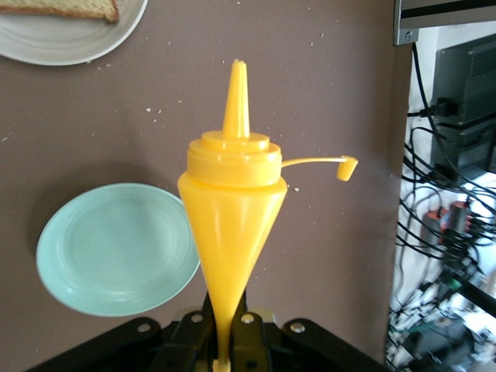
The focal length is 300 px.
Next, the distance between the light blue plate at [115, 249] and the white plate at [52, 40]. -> 10.0 inches or so.
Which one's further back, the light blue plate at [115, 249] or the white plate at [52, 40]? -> That's the light blue plate.
